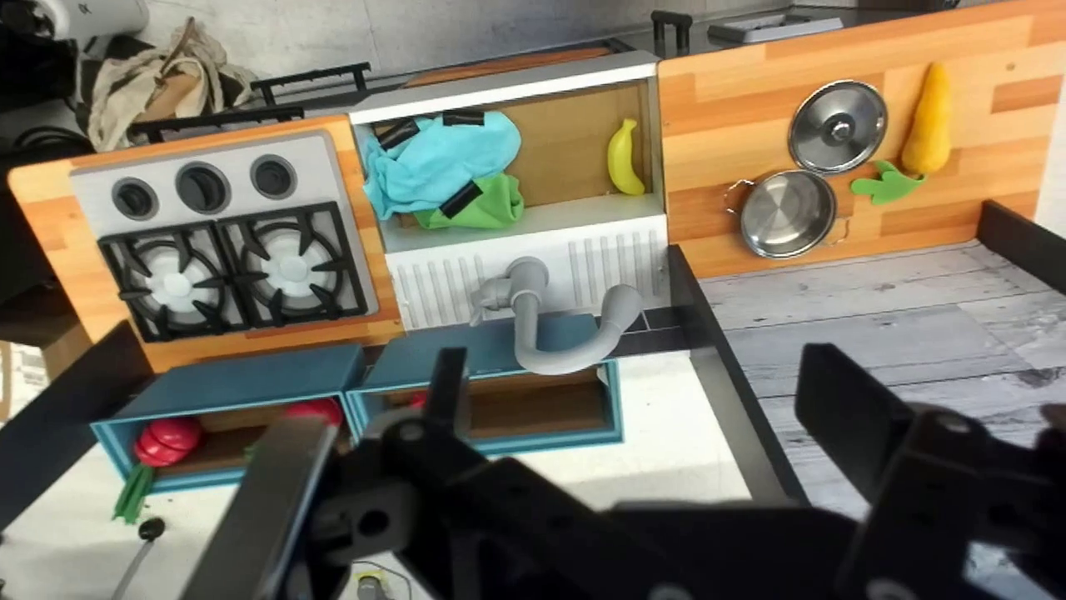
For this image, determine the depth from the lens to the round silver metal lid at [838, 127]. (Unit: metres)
0.630 meters.
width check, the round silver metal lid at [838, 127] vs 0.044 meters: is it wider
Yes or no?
Yes.
